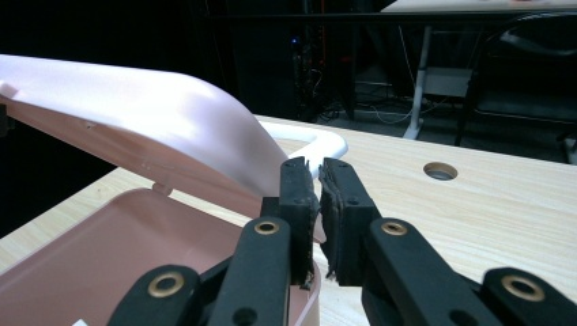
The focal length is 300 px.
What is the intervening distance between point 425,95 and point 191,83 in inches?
75.71

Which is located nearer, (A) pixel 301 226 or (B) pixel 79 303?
(A) pixel 301 226

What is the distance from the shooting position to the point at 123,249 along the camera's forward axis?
11.69 inches

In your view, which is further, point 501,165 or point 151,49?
point 151,49

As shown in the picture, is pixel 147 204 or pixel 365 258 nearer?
pixel 365 258

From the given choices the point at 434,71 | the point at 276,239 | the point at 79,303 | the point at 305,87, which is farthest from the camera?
the point at 305,87

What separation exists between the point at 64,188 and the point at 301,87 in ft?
4.683

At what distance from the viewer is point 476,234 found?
0.361 meters

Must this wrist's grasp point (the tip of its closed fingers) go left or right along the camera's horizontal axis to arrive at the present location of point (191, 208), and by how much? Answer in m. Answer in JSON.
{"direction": "left", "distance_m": 0.092}

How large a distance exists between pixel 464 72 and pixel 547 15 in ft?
2.080

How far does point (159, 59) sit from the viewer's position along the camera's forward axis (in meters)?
1.262

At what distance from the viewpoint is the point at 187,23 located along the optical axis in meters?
1.323

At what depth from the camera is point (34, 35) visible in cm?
89.5

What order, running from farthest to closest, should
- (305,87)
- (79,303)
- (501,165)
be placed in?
(305,87) → (501,165) → (79,303)

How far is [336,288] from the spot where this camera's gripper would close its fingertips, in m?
0.249

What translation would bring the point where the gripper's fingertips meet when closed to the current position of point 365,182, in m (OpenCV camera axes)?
(0.112, 0.025, 0.352)

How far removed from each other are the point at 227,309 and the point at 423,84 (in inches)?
69.40

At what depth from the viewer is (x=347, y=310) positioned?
0.980 ft

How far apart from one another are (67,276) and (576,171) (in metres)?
0.653

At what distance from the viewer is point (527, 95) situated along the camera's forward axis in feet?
3.521

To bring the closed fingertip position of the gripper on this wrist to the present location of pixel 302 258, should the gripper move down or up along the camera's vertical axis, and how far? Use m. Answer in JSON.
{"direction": "down", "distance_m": 0.019}

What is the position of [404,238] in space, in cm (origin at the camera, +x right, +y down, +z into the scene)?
(2.6, 1.7, 6.6)

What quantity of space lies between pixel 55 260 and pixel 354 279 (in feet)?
0.899

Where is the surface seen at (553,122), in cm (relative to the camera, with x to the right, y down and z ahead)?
(92.0, -13.7, 101.9)

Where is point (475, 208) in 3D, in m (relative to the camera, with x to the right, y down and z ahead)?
(0.254, 0.062, 0.397)

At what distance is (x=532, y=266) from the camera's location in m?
0.319

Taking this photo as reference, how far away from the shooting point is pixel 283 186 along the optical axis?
0.086m
